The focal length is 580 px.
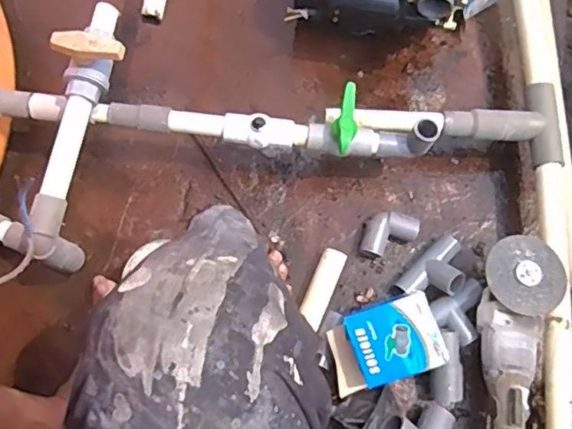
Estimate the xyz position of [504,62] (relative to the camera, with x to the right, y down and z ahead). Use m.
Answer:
(0.333, -0.232, 0.890)

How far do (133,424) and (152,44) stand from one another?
752mm

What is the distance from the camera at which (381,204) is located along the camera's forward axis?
0.83 meters

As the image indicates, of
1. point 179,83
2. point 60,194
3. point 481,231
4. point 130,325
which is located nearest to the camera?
point 130,325

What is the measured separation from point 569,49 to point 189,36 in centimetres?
59.3

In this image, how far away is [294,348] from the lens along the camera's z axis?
1.000 feet

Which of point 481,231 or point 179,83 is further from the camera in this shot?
point 179,83

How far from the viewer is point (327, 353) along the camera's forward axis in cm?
73.8

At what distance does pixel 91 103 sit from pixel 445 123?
444mm

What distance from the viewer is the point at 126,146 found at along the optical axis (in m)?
0.87

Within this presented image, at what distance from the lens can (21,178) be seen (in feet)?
2.84

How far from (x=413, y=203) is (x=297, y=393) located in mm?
570

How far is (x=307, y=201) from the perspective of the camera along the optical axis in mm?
829

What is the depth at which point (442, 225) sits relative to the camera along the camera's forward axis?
82.4 centimetres

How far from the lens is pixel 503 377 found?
0.69 meters

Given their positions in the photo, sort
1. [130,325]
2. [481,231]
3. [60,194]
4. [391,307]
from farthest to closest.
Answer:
[481,231] → [391,307] → [60,194] → [130,325]

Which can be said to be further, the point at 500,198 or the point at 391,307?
the point at 500,198

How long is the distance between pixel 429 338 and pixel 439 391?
8.3 centimetres

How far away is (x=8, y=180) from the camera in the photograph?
85.3 cm

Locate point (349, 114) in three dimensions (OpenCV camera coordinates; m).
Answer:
(0.077, -0.122, 0.713)

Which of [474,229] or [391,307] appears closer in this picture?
[391,307]

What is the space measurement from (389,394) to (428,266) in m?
0.17

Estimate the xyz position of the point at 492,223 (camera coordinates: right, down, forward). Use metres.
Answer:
(0.290, 0.012, 0.819)
